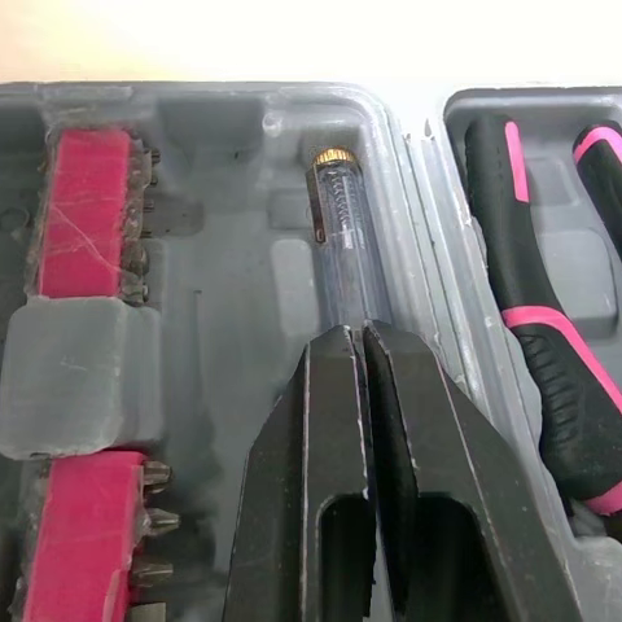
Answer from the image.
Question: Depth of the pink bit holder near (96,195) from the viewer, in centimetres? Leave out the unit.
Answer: 11.4

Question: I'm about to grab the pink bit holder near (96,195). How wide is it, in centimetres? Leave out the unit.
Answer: 2.1

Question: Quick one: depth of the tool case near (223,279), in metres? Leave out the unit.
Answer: 0.118

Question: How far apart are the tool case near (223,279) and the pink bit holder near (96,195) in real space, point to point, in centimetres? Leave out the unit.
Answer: 3.4

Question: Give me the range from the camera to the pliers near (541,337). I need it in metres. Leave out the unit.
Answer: 0.107

